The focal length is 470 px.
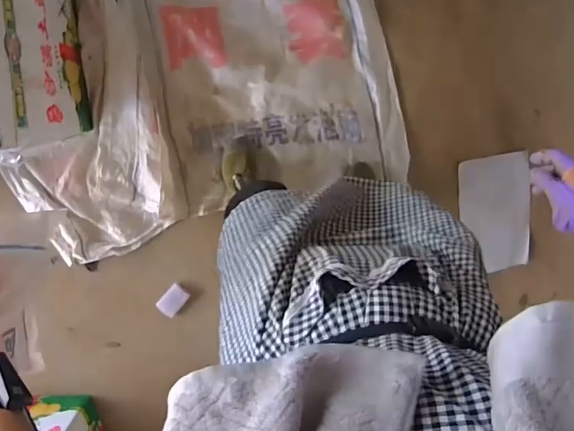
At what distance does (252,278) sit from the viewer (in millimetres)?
563

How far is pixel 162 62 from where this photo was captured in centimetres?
112.7

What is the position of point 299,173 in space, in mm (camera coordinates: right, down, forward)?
(31, -109, 1213)

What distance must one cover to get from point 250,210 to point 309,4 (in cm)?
64.8

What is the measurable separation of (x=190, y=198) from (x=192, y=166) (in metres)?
0.087

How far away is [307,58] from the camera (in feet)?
3.789

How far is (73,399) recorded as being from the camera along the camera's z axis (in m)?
1.318

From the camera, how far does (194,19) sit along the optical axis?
1114mm

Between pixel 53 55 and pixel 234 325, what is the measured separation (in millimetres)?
800

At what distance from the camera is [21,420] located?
0.382 m

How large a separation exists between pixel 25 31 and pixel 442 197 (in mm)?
1129

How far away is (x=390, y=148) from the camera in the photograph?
121.3 cm

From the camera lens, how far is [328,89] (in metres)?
1.193

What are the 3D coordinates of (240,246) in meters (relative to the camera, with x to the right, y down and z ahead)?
(-0.065, 0.043, 0.655)

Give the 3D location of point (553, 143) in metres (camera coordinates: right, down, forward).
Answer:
(0.816, -0.167, 1.223)

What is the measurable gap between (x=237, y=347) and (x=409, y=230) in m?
0.290

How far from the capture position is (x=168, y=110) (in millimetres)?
1163
